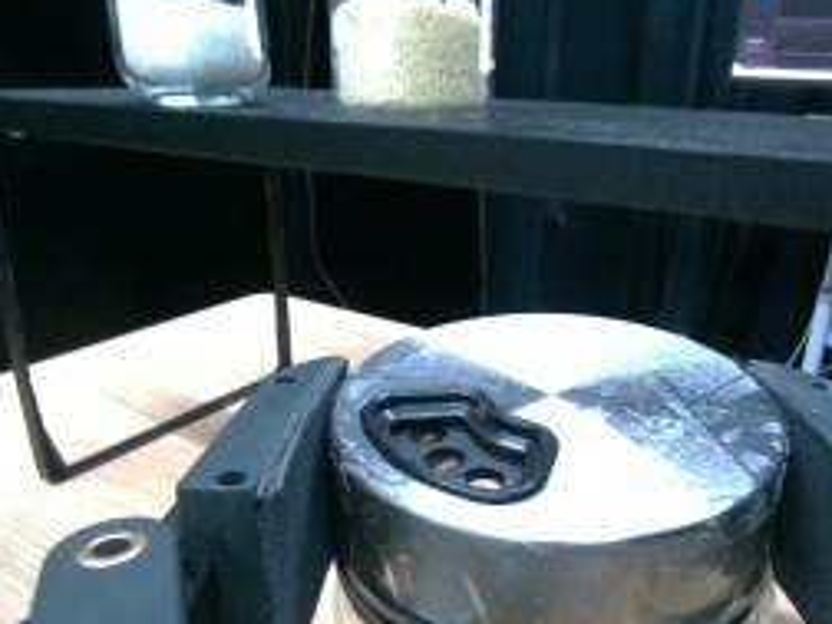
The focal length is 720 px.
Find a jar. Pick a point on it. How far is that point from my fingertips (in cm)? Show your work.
Where the fingertips would meet: pixel (537, 401), depth ≈ 11.2 cm
Jar: pixel (411, 8), depth ≈ 22.8 cm
Forward = object depth - fingertip depth = 22.8 - 11.2 = 11.6 cm
Right of the fingertips ≈ -3.1 cm
Down from the fingertips ≈ -11.9 cm
Total distance = √(forward² + right² + down²) = √(11.6² + (-3.1)² + (-11.9)²) = 16.9 cm
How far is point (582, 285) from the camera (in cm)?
194.7
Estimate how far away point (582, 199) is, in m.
0.192
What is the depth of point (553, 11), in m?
1.486
